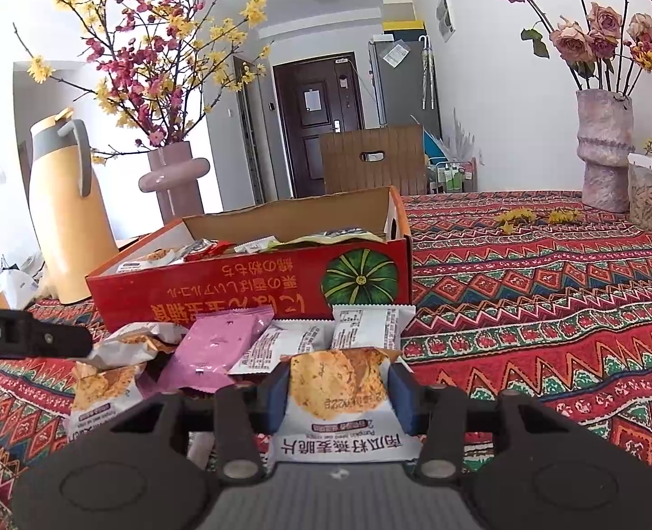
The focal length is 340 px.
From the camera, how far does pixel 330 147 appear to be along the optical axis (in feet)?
4.08

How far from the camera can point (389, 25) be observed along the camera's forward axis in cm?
262.4

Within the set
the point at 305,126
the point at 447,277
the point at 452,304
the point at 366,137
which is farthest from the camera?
the point at 305,126

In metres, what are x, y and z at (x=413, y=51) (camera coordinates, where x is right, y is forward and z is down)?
(0.767, 2.561, -1.974)

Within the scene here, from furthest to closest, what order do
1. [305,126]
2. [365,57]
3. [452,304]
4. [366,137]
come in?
[305,126] → [365,57] → [366,137] → [452,304]

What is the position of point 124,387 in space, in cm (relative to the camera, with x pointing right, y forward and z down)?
(-11.9, 16.1, 6.9)

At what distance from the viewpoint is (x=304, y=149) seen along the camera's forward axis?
4767mm

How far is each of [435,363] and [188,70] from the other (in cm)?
68.7

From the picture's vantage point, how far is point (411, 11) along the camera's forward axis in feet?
9.38

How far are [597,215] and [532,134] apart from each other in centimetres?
77.7

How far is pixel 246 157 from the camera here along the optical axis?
3.48 metres

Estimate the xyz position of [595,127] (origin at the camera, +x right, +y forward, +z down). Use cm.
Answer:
(49.2, 43.5, -27.1)

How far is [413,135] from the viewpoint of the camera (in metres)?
1.15

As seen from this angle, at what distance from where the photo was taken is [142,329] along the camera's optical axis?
0.23 meters

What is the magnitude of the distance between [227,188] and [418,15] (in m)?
2.64

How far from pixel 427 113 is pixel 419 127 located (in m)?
1.97

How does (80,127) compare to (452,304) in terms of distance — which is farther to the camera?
(80,127)

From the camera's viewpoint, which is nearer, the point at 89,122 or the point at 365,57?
the point at 89,122

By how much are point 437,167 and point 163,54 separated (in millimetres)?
1736

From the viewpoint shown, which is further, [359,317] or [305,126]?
[305,126]

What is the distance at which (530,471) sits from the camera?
4.4cm

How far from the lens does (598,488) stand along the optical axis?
3.4cm

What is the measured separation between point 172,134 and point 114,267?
0.34 metres
